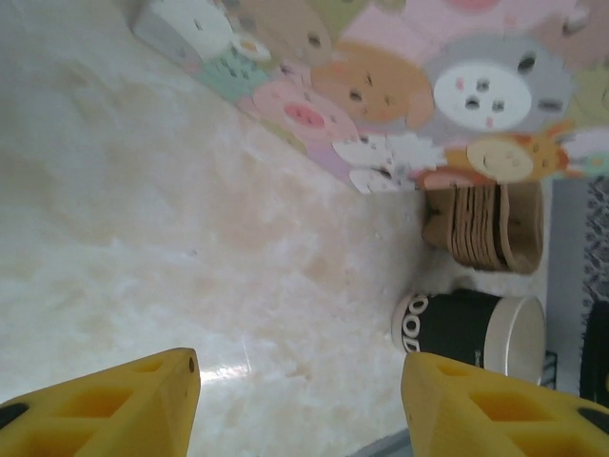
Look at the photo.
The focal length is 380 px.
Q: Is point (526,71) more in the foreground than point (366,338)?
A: yes
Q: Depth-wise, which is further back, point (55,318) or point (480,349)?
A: Point (480,349).
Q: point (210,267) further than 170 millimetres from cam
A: yes
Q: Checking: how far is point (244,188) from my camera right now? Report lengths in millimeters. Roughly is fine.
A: It's roughly 251 millimetres from the lens.
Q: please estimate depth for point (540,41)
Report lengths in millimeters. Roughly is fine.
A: It's roughly 133 millimetres from the lens.
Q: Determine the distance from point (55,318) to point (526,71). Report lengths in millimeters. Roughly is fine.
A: They're about 239 millimetres apart.
